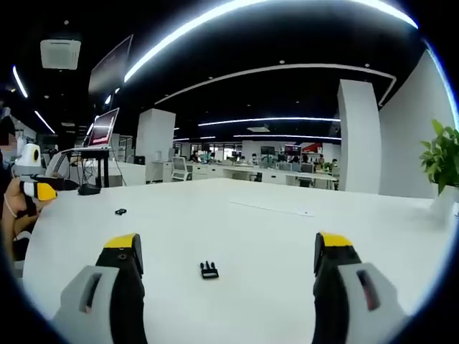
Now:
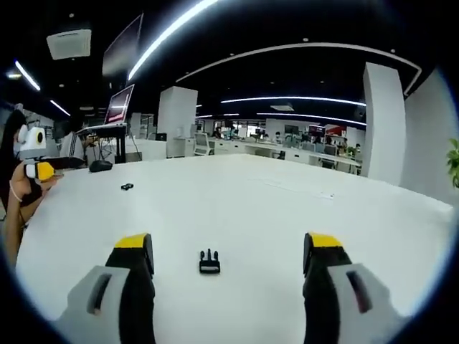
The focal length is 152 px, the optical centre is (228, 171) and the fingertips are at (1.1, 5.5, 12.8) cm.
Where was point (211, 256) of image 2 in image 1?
[210, 266]
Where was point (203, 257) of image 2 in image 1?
[203, 267]
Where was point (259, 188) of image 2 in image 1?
[240, 210]
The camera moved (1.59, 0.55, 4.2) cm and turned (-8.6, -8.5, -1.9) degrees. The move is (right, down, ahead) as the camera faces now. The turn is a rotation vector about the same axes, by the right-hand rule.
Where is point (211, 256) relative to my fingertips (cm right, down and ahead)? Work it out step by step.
In image 1: (210, 266)
Lens distortion: too large to triangulate
Estimated depth: about 14.1 cm
Right of the camera: about -1.8 cm
Down from the camera: about 9.0 cm
Offset = (right, down, depth) - fingertips = (-1.8, 9.0, 14.1) - (1.1, 5.5, 12.8) = (-2.9, 3.5, 1.3) cm
Would closing now pinch that exact spot? no
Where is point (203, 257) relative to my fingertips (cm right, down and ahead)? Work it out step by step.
In image 1: (203, 267)
Lens distortion: too large to triangulate
Estimated depth: about 13.6 cm
Right of the camera: about -2.6 cm
Down from the camera: about 8.8 cm
Offset = (right, down, depth) - fingertips = (-2.6, 8.8, 13.6) - (1.1, 5.5, 12.8) = (-3.7, 3.3, 0.8) cm
Would closing now pinch that exact spot? no
